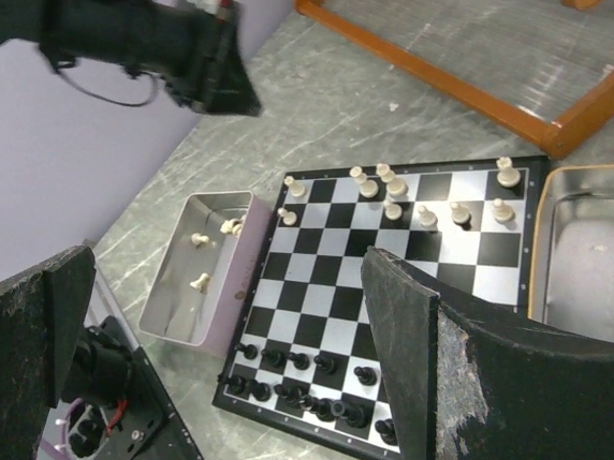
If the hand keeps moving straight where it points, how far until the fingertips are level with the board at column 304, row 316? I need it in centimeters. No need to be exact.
Along the tool axis, the board at column 304, row 316 sits beyond the tool tip by 13 centimeters.
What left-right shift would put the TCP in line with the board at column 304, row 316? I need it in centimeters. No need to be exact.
The horizontal offset in the image from the tool tip to the board at column 304, row 316 is 7 centimeters right.
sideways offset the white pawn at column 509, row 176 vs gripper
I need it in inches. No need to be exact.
The lateral move that lines the hand up with the white pawn at column 509, row 176 is 9 inches right.
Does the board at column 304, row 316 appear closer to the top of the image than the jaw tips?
No.
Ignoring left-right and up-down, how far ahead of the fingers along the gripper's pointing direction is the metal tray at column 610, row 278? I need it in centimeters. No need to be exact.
The forward distance from the fingertips along the tool axis to the metal tray at column 610, row 278 is 10 centimeters.
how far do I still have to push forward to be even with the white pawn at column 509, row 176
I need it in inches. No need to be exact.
The axial distance from the jaws to the white pawn at column 509, row 176 is 8 inches.
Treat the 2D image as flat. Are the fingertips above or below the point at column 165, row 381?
In the 2D image, the fingertips are above the point at column 165, row 381.
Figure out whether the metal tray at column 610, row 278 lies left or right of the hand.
To reach the metal tray at column 610, row 278, the hand has to go right.
